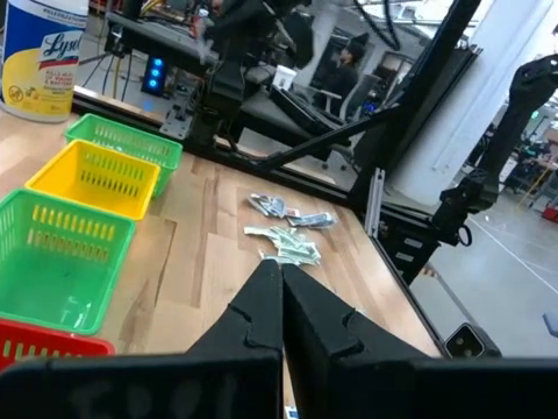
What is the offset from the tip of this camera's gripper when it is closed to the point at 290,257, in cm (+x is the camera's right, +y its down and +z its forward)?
(1.4, 5.5, 47.9)

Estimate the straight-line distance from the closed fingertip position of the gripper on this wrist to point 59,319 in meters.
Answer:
0.31

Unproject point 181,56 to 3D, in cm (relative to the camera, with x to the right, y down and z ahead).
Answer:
(-29.1, -45.6, 110.4)

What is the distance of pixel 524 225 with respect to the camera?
512.8cm

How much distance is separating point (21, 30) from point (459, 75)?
3991 mm

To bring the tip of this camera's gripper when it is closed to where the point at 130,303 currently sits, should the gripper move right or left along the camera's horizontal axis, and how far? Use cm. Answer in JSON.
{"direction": "left", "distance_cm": 15.9}

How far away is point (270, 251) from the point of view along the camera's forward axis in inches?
23.15

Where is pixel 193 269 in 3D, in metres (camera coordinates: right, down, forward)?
(-0.110, 0.077, 0.476)

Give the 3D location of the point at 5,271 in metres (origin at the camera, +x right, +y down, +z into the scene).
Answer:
(-0.265, 0.060, 0.340)

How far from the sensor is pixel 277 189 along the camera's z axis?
838mm

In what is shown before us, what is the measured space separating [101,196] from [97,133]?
15.0cm

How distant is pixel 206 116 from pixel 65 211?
1.359 ft

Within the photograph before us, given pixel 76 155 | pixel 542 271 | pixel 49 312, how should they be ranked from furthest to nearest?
pixel 542 271
pixel 76 155
pixel 49 312

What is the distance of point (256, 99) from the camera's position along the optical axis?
126.5cm

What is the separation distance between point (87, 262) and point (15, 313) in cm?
9.4

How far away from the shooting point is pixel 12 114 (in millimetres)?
620

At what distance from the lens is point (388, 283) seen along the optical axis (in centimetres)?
65.6

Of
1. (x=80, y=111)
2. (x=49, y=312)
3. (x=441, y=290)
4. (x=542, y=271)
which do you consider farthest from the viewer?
(x=542, y=271)

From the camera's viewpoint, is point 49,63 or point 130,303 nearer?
point 130,303

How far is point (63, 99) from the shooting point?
0.65m

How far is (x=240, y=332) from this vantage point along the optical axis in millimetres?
65

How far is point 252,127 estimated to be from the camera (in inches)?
44.47

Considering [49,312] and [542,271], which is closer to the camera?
[49,312]

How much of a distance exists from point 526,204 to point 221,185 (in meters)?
5.33

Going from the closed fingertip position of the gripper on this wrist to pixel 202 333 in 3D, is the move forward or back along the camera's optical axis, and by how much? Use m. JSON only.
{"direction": "forward", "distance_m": 0.281}

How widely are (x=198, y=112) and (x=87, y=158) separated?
27.0 cm

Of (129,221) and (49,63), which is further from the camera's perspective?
(49,63)
